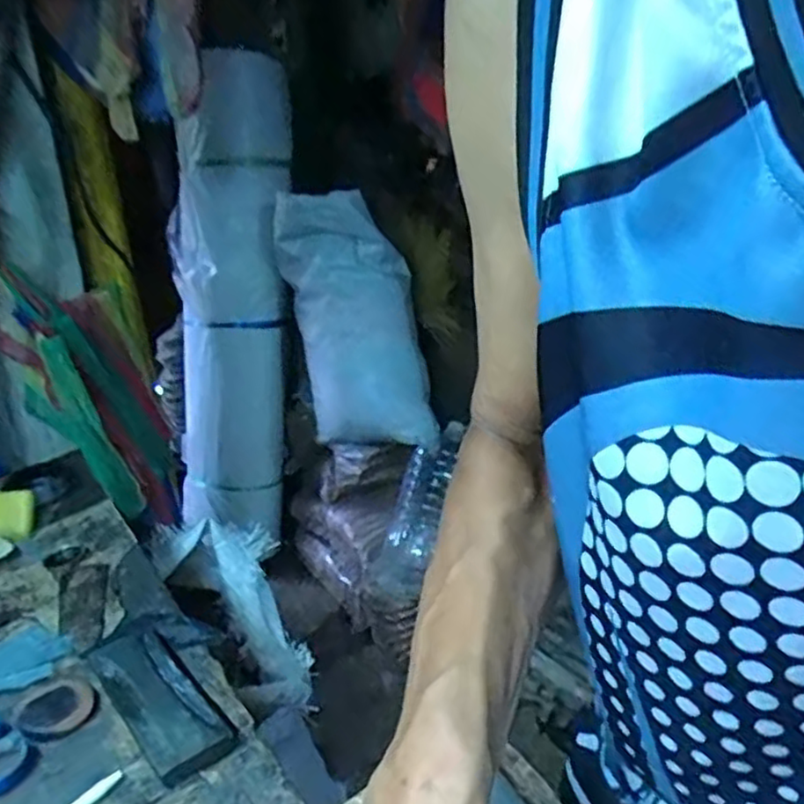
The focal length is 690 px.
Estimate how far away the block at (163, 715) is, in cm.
52.3
